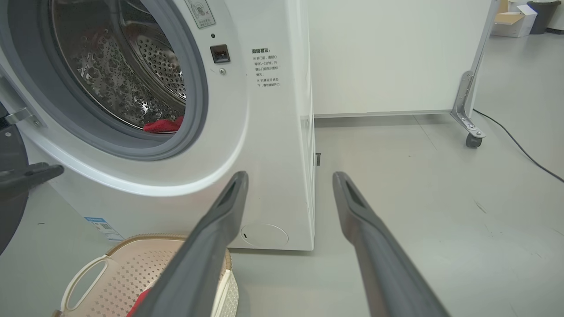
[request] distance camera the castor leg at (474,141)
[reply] 74.7 centimeters
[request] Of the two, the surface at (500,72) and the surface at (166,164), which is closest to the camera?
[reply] The surface at (166,164)
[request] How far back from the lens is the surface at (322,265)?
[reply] 51.1 centimeters
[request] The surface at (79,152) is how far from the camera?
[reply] 41.0 centimeters
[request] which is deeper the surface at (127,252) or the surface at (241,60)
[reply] The surface at (127,252)
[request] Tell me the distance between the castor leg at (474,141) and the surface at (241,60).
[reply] 87.4 centimeters
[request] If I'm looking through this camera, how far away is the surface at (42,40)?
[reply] 32.9 centimeters
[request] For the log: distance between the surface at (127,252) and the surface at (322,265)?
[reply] 43.1 centimeters
